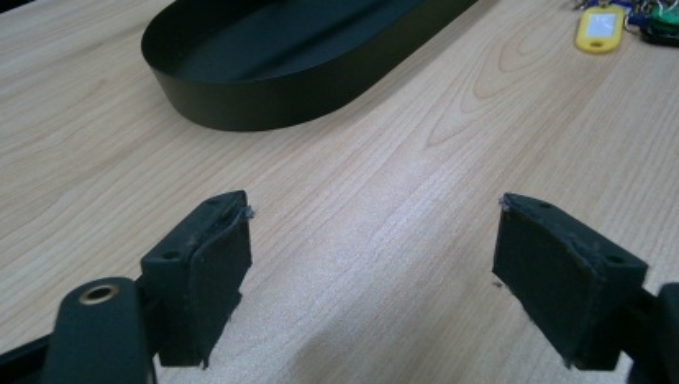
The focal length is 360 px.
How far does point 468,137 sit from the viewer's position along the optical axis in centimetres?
17.5

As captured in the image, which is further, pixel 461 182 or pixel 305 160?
pixel 305 160

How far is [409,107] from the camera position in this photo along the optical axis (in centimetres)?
19.4

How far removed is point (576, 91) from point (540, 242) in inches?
5.91

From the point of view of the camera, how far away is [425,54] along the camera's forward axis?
0.223 metres

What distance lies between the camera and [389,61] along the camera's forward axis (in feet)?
0.691

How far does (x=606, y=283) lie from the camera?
62 millimetres

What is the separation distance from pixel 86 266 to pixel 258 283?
0.260 ft

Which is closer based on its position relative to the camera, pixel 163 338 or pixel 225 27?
pixel 163 338

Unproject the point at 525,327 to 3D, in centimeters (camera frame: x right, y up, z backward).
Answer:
(6.2, -4.5, -11.7)

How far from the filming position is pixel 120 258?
15.3 cm

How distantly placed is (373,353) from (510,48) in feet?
0.647

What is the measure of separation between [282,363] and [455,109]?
14.7 cm

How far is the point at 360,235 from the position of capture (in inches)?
5.78

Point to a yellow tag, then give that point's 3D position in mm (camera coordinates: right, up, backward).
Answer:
[599, 30], at (156, 97, -213)

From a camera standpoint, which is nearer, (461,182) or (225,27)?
(461,182)

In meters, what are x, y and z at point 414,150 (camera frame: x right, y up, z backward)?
(0.036, 0.020, -0.174)

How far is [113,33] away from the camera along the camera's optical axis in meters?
0.299
